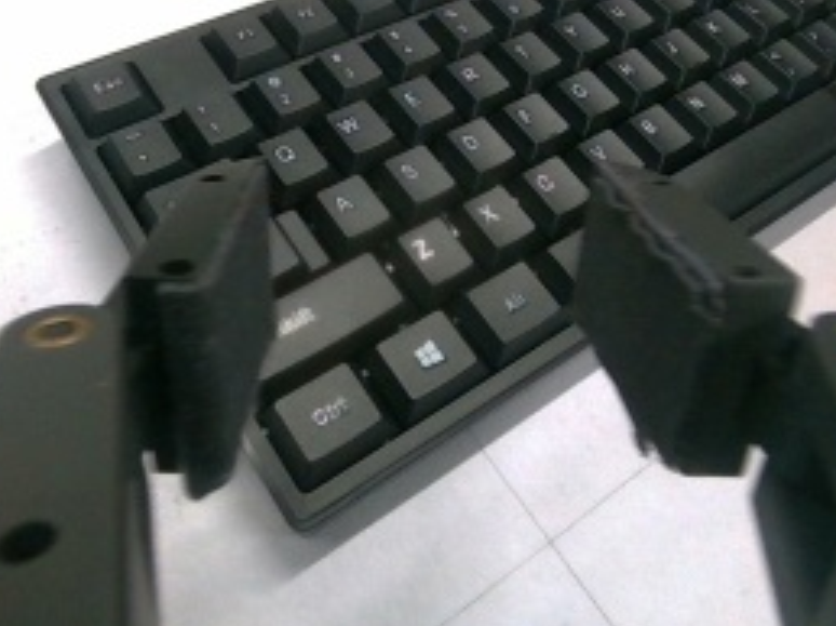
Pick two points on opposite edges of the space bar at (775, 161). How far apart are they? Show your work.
Actual size ~ 1.6 cm
Endpoints: (756, 129), (786, 179)
Apparent size = sqrt((786 - 756)**2 + (179 - 129)**2) = 58 px
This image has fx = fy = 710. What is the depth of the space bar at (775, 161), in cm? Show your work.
Depth = focal length * actual size / apparent size = 710 * 1.6 / 58 = 19.6 cm
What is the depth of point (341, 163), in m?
0.17
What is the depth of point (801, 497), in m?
0.07
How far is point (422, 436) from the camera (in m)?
0.14
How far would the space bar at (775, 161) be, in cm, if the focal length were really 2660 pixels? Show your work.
Depth = focal length * actual size / apparent size = 2660 * 1.6 / 58 = 73.4 cm
